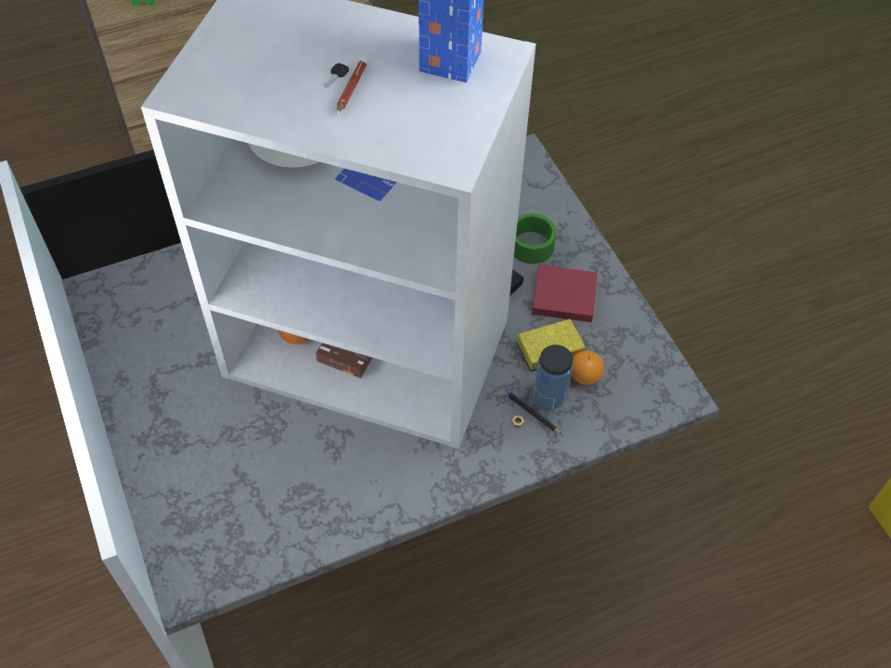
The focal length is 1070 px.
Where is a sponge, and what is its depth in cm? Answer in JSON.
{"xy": [547, 337], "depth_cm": 203.6}
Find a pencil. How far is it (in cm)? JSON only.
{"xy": [534, 413], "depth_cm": 196.6}
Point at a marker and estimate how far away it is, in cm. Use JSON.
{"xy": [352, 83], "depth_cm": 146.3}
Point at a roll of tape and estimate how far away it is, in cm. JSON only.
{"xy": [538, 227], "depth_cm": 220.8}
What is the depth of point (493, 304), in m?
1.848
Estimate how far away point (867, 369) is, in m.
3.110
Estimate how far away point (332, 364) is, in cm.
199.8
